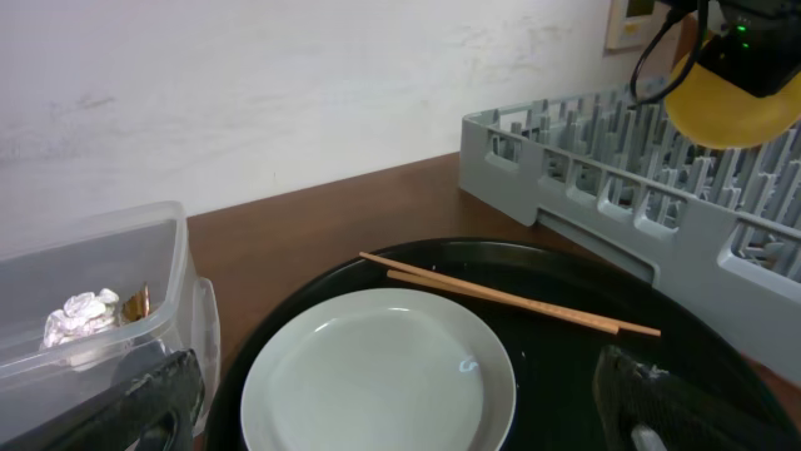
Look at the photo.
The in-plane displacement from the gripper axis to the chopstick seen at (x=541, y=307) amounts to 12.1 cm right and 14.5 cm down.
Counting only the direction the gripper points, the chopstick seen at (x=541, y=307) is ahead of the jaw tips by 21.4 cm.
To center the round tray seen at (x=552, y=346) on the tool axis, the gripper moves 12.2 cm right and 15.7 cm down.
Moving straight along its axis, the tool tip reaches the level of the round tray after 17.8 cm.
